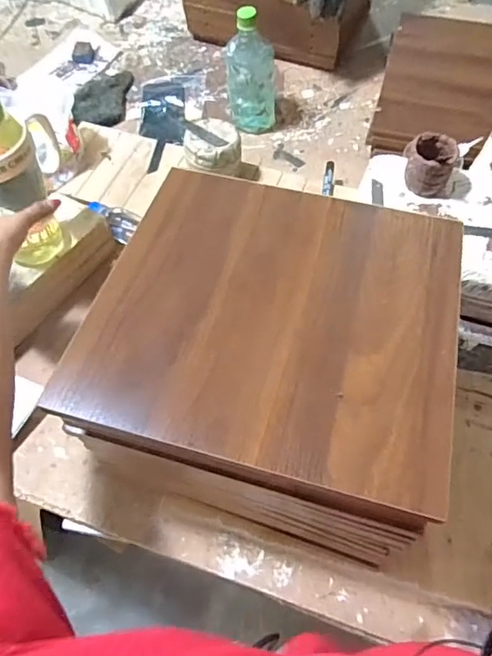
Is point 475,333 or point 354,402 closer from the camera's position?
point 354,402

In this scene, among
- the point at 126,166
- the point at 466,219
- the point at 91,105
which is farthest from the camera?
the point at 91,105

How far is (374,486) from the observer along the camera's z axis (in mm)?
373

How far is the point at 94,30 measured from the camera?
1121 mm

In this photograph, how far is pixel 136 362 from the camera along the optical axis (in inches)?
17.11

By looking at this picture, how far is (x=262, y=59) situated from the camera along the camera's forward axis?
83.7 cm

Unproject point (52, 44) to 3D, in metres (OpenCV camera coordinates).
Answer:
(-0.430, -0.631, 1.112)

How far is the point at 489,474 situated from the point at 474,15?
98.5cm

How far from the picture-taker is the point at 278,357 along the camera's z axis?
43.4 cm

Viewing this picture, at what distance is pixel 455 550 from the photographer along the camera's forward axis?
1.848ft

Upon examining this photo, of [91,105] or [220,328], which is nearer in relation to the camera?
[220,328]

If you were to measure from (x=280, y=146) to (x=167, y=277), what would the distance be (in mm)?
559

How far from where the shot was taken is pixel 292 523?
543mm

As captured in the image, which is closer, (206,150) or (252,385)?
(252,385)

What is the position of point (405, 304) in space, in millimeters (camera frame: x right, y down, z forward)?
(149, -22, 469)

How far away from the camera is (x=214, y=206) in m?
0.543

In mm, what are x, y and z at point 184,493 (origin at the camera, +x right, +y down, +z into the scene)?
(-74, 199, 601)

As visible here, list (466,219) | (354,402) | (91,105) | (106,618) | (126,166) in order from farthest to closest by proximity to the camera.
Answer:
(106,618) > (91,105) > (126,166) > (466,219) > (354,402)

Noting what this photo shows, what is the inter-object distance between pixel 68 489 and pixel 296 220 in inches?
16.59

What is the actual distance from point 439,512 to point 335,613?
0.805 feet

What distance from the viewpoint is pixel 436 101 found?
88.7 cm

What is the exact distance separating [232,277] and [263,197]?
0.409 ft

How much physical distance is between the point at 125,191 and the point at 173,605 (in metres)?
1.055
